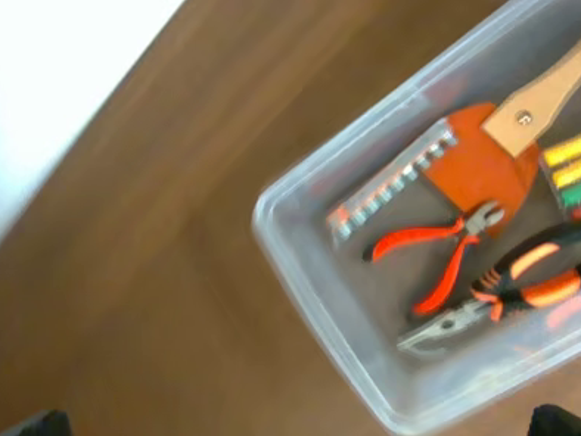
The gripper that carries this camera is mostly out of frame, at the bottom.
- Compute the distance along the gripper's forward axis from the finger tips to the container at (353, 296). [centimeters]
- 28.2cm.
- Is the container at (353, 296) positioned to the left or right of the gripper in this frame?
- Right.
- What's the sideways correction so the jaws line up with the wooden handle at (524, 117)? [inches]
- Right: 6.3in.
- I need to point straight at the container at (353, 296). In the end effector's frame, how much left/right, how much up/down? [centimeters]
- Right: 4.1cm, then down: 13.2cm.
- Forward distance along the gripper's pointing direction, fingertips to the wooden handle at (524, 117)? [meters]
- 0.289m.
